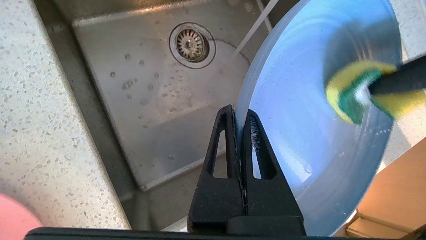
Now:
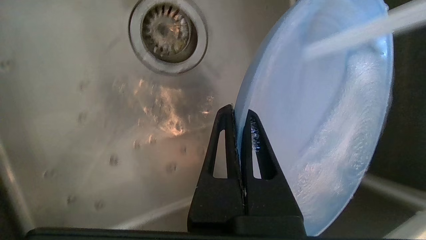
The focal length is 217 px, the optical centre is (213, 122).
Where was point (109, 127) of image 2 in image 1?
[164, 105]
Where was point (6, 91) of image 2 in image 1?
[110, 90]
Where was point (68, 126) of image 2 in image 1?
[141, 106]
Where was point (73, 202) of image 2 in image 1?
[150, 154]
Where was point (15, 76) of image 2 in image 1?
[113, 81]
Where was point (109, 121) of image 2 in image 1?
[163, 101]
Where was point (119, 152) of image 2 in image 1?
[172, 120]
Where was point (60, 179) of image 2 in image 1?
[141, 139]
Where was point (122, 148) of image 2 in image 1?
[173, 117]
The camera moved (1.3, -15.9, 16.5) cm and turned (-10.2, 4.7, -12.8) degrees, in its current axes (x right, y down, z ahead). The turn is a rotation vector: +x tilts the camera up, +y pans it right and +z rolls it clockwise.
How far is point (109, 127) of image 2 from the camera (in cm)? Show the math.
In image 1: (164, 105)
Lens distortion: small
Corrected for the turn = (164, 105) rotated by (10.2, -4.7, 12.8) degrees = (153, 51)
Shift in y = 51 - 127 = -76 px
Pixels from centre = 51 - 122 = -71 px
Depth = (focal length * move down - pixels from centre * move ahead) / shift = (217 * (-15.9) - (-71) * 16.5) / (-76) = (-3450.3 - (-1171.5)) / (-76) = -2278.8 / (-76) = 30.0 cm
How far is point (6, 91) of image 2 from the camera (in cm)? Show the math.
In image 1: (110, 90)
Lens distortion: small
Corrected for the turn = (110, 90) rotated by (10.2, -4.7, 12.8) degrees = (96, 20)
Shift in x = 96 - 6 = 90 px
Pixels from centre = 96 - 213 = -117 px
Depth = (focal length * move right - pixels from centre * move ahead) / shift = (217 * 1.3 - (-117) * 16.5) / 90 = (282.1 - (-1930.5)) / 90 = 2212.6 / 90 = 24.6 cm
